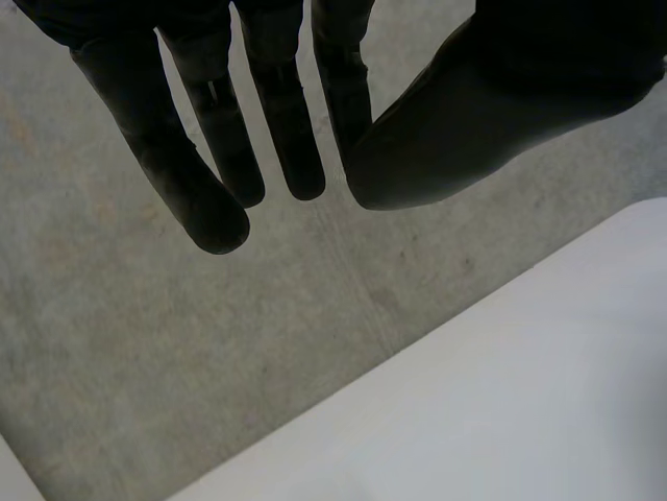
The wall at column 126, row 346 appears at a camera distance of 624 mm.
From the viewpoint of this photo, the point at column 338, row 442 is 575 mm away.
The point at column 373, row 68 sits 721 mm from the camera.
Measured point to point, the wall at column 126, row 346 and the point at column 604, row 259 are 807 mm apart.
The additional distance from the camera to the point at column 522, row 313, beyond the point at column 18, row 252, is 88 mm.
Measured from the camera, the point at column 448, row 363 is 631 mm away.
